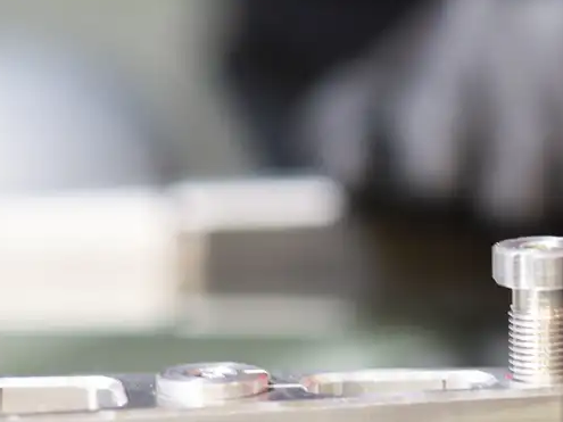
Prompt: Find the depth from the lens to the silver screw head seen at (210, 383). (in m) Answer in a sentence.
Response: In this image, the depth of the silver screw head seen at (210, 383) is roughly 0.329m.

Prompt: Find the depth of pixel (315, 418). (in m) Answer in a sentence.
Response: In this image, the depth of pixel (315, 418) is roughly 0.329m.

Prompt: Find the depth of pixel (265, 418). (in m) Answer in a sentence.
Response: In this image, the depth of pixel (265, 418) is roughly 0.326m.

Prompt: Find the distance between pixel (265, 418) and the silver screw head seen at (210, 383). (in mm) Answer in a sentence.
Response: A string stretched from pixel (265, 418) to the silver screw head seen at (210, 383) would measure 13mm.

